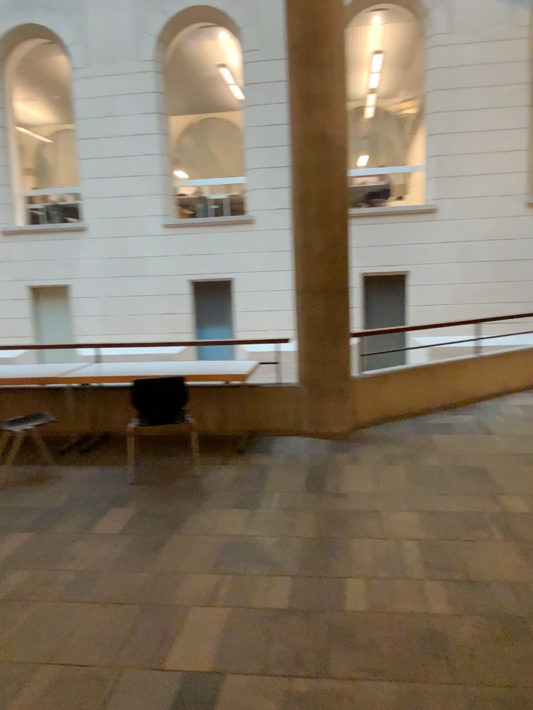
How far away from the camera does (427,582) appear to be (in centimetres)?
289

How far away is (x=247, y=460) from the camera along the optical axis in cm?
494

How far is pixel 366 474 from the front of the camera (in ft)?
14.6

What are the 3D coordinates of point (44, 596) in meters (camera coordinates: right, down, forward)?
(-1.10, 1.20, 2.91)

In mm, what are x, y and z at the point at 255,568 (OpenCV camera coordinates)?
(-64, 1137, 3105)

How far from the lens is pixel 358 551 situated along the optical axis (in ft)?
10.6

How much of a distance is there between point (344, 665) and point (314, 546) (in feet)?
3.38

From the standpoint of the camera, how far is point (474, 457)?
15.3 ft

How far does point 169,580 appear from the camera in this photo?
3021 mm

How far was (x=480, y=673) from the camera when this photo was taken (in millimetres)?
2230

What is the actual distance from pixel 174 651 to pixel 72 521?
5.34 ft

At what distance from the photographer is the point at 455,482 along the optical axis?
4168 millimetres

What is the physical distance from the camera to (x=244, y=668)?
2332 millimetres

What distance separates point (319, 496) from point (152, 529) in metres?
1.16

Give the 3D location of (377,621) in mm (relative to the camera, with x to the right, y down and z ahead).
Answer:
(482, 1178, 2586)
